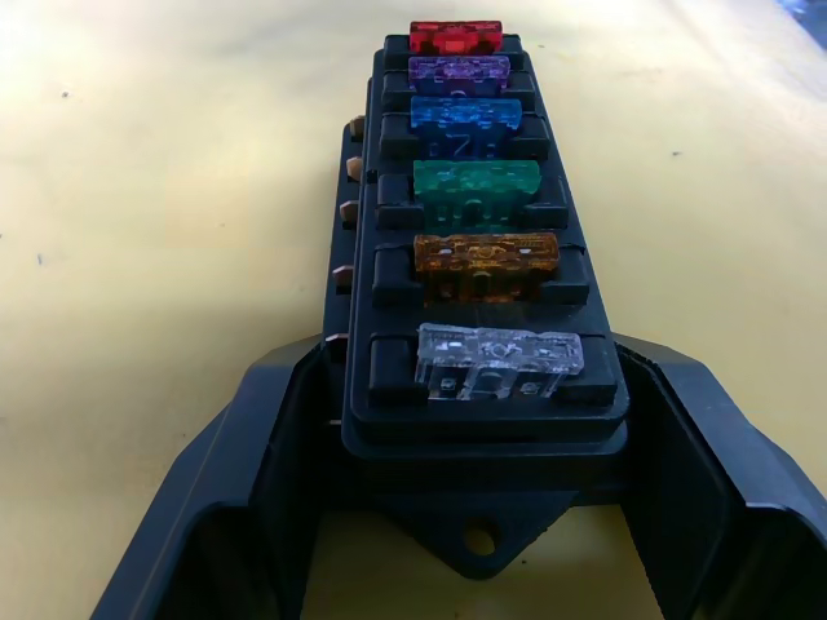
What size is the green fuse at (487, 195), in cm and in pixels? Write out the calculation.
Actual span ≈ 2.0 cm
Endpoints: (416, 195), (533, 195)
Apparent span = 533 - 416 = 117 px
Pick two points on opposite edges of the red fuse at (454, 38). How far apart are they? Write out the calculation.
Actual span ≈ 2.2 cm
Endpoints: (410, 38), (502, 38)
Apparent span = 502 - 410 = 92 px
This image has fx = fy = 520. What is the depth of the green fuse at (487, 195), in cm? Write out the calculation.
Distance = focal length · actual span / apparent span = 520 · 2.0 / 117 = 8.9 cm
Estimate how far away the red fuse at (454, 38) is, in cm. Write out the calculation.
Distance = focal length · actual span / apparent span = 520 · 2.2 / 92 = 12.4 cm
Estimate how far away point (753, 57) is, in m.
0.199
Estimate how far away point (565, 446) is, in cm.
7.1
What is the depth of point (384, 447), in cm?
7.0
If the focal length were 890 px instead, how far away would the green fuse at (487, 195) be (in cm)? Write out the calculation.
Distance = focal length · actual span / apparent span = 890 · 2.0 / 117 = 15.2 cm
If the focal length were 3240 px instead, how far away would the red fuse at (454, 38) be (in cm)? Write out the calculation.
Distance = focal length · actual span / apparent span = 3240 · 2.2 / 92 = 77.5 cm
